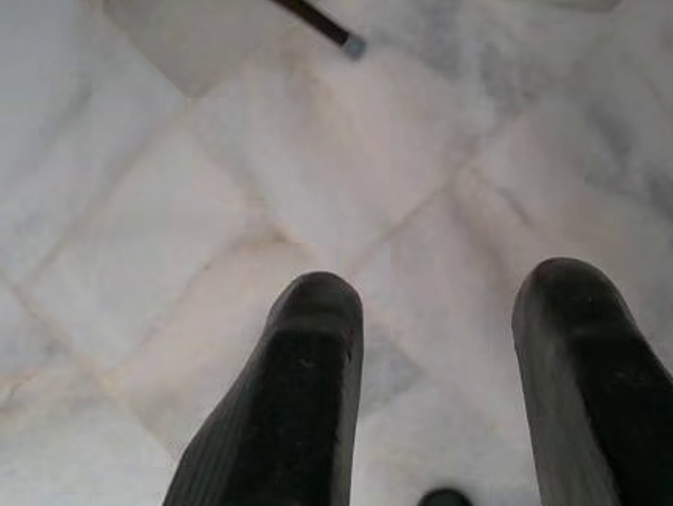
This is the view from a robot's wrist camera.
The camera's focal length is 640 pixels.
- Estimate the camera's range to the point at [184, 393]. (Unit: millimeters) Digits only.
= 674
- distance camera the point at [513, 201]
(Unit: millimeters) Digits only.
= 692
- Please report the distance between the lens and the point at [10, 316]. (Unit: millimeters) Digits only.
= 713
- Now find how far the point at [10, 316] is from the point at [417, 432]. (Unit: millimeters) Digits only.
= 458
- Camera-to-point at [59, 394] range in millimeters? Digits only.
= 687
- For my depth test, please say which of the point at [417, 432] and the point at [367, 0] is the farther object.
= point at [367, 0]
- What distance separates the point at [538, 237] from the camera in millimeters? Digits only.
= 680
